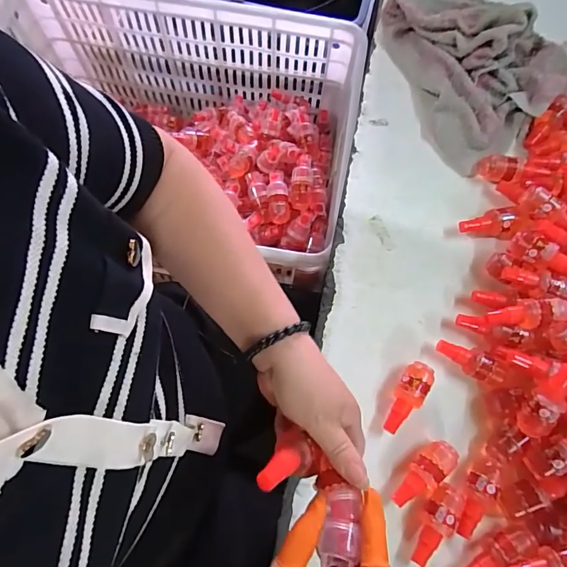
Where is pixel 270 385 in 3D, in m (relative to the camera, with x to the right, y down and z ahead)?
(-0.010, 0.084, 0.346)

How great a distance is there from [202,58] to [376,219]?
19.94 inches

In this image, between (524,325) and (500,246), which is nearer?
(524,325)

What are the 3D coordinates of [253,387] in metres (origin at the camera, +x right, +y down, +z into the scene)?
(-0.036, 0.125, 0.506)

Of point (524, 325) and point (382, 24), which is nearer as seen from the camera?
point (524, 325)

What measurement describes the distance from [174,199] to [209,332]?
8.08 inches

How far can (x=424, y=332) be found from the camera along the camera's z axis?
47.0 centimetres

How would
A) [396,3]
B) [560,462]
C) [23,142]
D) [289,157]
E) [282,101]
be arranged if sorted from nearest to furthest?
[23,142], [560,462], [396,3], [289,157], [282,101]

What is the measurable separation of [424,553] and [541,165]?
45.5 centimetres

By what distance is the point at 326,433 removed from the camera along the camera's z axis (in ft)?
1.032

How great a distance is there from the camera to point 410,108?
547mm

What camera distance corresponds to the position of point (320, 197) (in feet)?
2.102

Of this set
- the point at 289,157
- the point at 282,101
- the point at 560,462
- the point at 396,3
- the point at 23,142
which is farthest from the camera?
the point at 282,101

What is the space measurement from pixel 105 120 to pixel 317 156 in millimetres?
484

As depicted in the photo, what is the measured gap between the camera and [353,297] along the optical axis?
48.6 centimetres

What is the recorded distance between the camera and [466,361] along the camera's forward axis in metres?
0.440

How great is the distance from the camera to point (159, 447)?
1.008 feet

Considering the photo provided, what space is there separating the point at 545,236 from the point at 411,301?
0.512 feet

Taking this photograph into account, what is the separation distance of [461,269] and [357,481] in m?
0.291

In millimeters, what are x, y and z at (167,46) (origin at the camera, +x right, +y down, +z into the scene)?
(-211, -432, 777)

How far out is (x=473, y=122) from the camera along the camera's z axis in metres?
0.536

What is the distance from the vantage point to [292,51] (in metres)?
0.738

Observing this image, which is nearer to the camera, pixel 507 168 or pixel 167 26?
pixel 507 168
